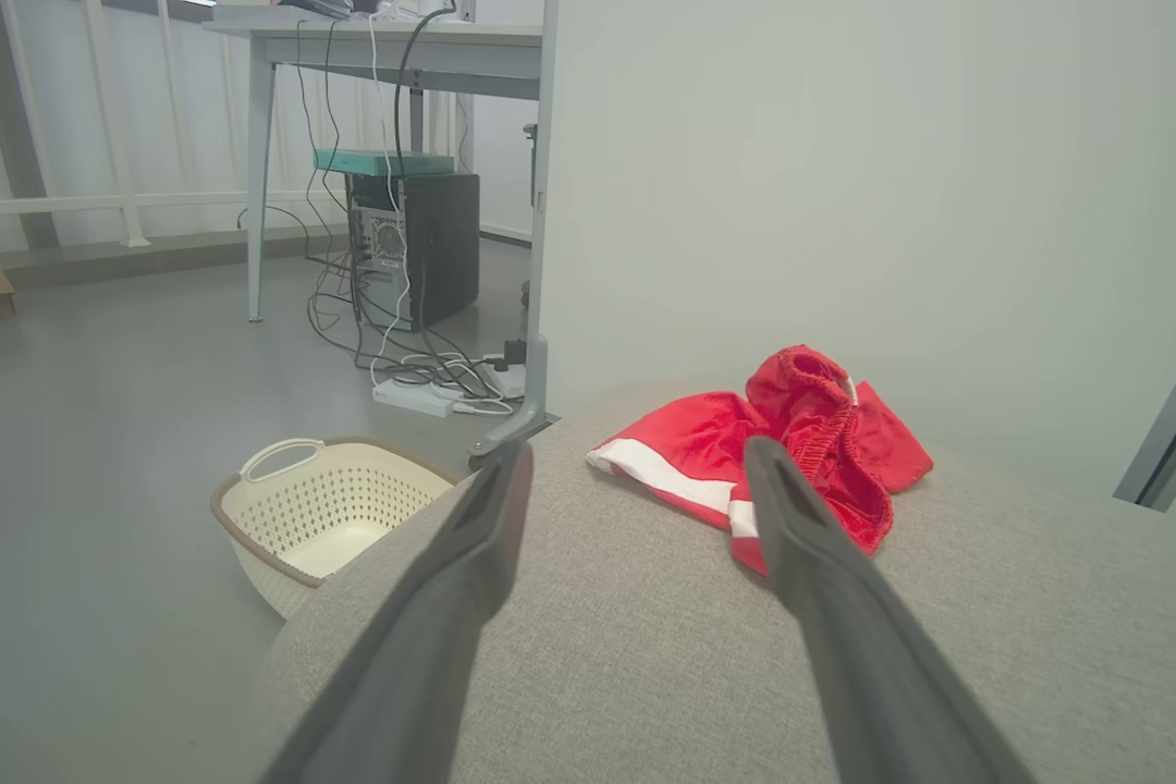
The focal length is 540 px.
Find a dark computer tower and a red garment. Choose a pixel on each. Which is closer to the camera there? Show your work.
Dark computer tower: pixel (437, 224), depth ≈ 174.8 cm
Red garment: pixel (838, 417), depth ≈ 33.4 cm
Compare the depths: 33.4 < 174.8
Closer: red garment
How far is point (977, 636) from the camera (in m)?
0.279
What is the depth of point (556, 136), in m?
0.936
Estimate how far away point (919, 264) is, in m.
0.740
